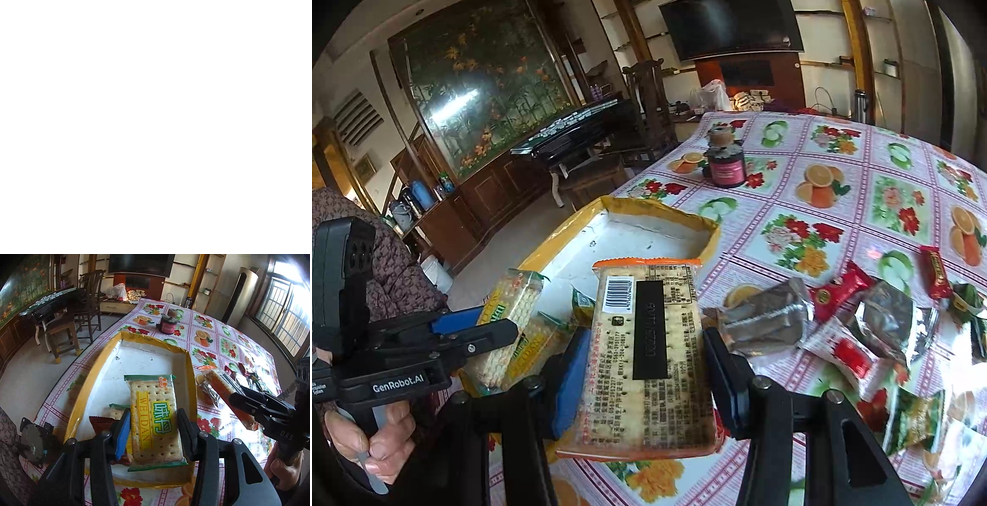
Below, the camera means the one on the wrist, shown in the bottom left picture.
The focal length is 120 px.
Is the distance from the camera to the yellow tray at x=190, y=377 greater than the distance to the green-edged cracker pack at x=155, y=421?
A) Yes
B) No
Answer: A
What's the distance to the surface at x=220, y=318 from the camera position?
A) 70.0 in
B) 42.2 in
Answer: A
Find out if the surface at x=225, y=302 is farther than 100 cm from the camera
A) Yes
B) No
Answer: A
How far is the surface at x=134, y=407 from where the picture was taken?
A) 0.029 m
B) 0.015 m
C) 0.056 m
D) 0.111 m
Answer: D
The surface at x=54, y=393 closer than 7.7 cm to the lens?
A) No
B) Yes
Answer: A
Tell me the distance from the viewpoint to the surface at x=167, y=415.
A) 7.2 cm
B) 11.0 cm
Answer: B
